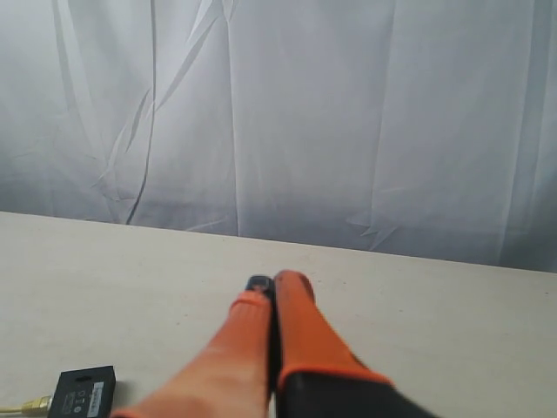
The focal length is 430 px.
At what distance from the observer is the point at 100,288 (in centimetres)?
61.7

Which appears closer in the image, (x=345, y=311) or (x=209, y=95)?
(x=345, y=311)

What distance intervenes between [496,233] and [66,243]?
0.716 m

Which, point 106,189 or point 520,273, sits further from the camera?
point 106,189

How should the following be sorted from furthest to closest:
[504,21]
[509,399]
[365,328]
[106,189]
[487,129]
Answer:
[106,189] → [487,129] → [504,21] → [365,328] → [509,399]

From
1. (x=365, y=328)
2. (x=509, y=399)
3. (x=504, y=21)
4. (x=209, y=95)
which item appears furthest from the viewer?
(x=209, y=95)

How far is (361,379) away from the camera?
71 mm

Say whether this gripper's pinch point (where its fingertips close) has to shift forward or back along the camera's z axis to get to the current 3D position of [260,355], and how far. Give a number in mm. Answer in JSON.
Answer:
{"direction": "back", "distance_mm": 42}

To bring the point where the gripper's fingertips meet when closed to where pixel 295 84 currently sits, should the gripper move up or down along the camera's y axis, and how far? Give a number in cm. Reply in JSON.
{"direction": "up", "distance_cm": 20.4}

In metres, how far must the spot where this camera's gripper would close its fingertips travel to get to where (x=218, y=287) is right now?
0.519

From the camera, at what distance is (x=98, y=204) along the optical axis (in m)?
0.879

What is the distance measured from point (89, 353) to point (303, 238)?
0.417m

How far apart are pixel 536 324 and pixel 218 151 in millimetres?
548

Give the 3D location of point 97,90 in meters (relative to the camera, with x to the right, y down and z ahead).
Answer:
(-0.321, -0.180, 0.770)

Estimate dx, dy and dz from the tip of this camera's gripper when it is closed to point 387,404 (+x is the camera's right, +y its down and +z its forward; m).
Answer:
(0.017, -0.001, -0.057)

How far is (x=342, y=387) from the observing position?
6.8 centimetres

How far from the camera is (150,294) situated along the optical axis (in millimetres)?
605

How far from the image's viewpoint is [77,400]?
425 millimetres

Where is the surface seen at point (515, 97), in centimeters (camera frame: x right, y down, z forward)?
(35.0, -13.7, 63.5)

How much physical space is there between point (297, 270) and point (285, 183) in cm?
17.6

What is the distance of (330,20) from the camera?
646 millimetres

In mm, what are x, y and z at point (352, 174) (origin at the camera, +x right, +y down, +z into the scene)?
(129, -29, 737)

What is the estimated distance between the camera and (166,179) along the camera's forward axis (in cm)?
82.0

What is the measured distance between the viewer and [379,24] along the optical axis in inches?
25.03

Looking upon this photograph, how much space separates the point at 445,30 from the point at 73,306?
0.645 metres

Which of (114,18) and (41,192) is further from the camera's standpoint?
(41,192)

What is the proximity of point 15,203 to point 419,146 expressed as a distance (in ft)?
2.714
